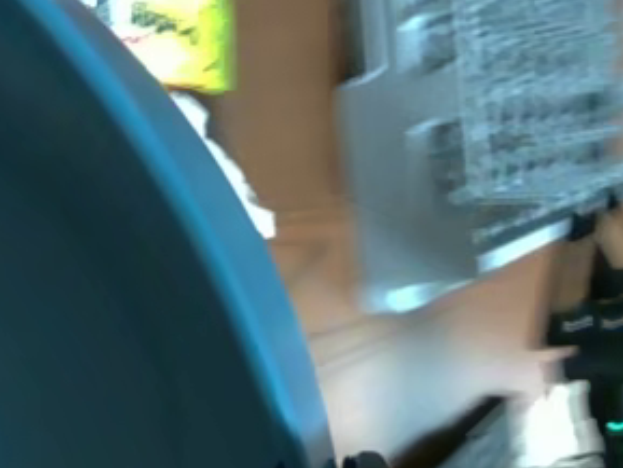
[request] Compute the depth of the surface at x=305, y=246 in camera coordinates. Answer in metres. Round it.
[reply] 0.47
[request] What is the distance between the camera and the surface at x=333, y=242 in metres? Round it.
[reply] 0.50
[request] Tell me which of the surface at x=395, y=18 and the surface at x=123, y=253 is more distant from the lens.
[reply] surface at x=395, y=18
